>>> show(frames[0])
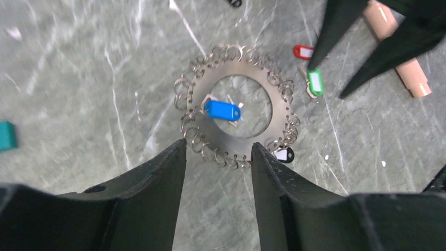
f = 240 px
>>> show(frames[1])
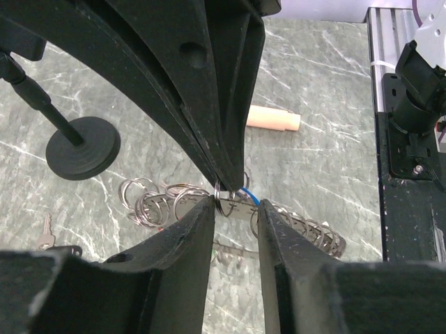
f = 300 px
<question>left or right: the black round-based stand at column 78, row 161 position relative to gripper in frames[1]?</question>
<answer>left</answer>
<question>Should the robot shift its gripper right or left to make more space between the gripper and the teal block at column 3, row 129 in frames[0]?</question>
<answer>right</answer>
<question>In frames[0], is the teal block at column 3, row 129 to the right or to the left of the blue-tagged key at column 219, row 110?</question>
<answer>left</answer>
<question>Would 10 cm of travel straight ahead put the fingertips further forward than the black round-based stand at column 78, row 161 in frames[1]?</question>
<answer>nope</answer>
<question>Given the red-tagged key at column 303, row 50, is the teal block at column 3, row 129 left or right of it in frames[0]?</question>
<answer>left</answer>
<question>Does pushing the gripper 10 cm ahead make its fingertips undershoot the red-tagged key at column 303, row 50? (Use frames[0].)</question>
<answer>yep</answer>
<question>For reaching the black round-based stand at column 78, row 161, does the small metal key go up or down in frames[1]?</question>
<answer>up</answer>
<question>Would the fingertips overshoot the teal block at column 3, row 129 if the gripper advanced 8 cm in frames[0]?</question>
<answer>yep</answer>
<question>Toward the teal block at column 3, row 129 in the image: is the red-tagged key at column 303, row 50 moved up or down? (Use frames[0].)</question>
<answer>down</answer>
